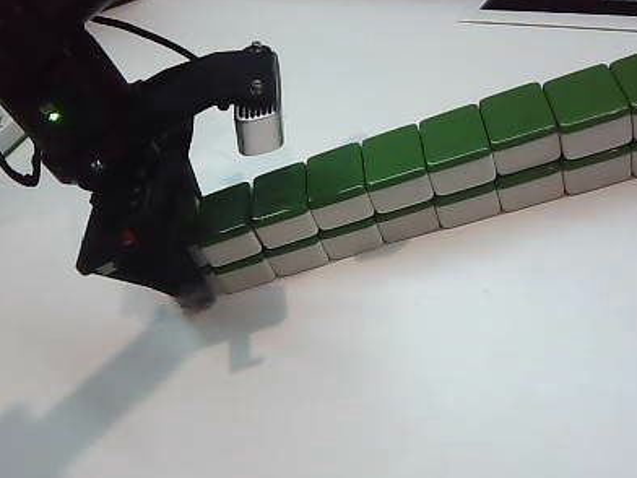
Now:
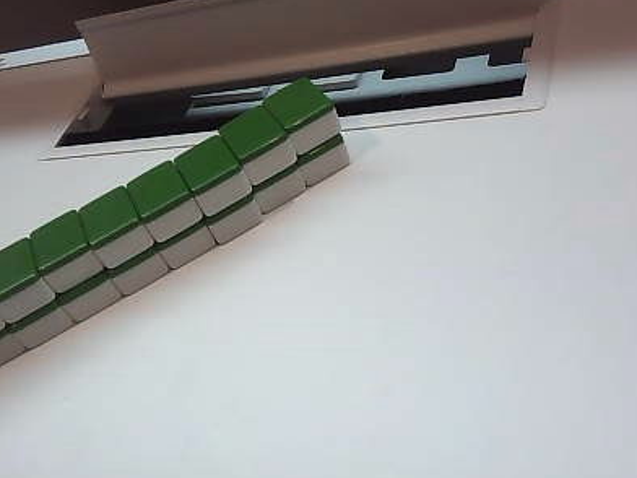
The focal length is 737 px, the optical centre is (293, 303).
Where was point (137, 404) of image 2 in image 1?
[582, 325]
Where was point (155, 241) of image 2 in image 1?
[632, 140]
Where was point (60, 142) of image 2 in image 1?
[487, 4]
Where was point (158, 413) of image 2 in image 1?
[611, 344]
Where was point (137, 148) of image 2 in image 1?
[587, 26]
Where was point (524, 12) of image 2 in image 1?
out of view
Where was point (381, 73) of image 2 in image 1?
out of view
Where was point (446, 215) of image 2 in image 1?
out of view
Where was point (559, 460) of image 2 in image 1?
out of view
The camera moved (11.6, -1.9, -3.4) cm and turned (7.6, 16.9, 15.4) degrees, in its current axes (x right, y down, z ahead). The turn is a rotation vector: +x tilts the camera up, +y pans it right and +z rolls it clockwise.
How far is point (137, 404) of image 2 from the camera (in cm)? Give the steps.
Match in image 1: (582, 325)
Lens distortion: small
With the camera's turn undone = (582, 325) rotated by (-7.6, -16.9, -15.4) degrees = (363, 373)
Parallax in x = 363 − 137 = 226 px
Pixels from centre = 363 − 293 = 70 px
Depth = (focal length × move right − pixels from centre × move ahead) / parallax = (737 × 11.6 − 70 × (-3.4)) / 226 = (8549.2 − (-238)) / 226 = 8787.2 / 226 = 38.9 cm
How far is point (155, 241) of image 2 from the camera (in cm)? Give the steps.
Match in image 1: (632, 140)
Lens distortion: small
With the camera's turn undone = (632, 140) rotated by (-7.6, -16.9, -15.4) degrees = (355, 200)
Parallax in x = 355 − 155 = 200 px
Pixels from centre = 355 − 293 = 62 px
Depth = (focal length × move right − pixels from centre × move ahead) / parallax = (737 × 11.6 − 62 × (-3.4)) / 200 = (8549.2 − (-210.8)) / 200 = 8760 / 200 = 43.8 cm
